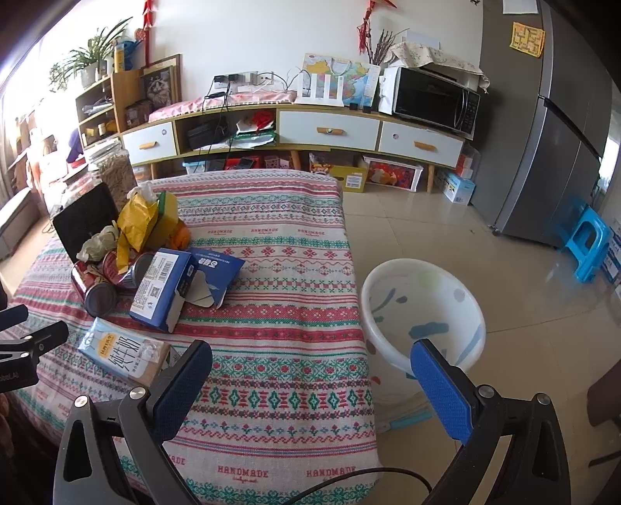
The white plastic bin at (425, 315) sits 38.9cm from the camera.
The front-to-back separation from the spot at (382, 302) back to the spot at (252, 71) is 53.3cm.
The Euclidean distance from the white plastic bin at (425, 315) to the spot at (326, 76) measures 114.9cm.
The spot at (309, 276) and the spot at (252, 71) are 131.0cm apart.
Between the spot at (421, 450) and the spot at (326, 76), the lens is nearest to the spot at (421, 450).
As for the spot at (148, 377) and the spot at (379, 351), the farther away is the spot at (379, 351).
The spot at (309, 276) is at a depth of 29.7cm.
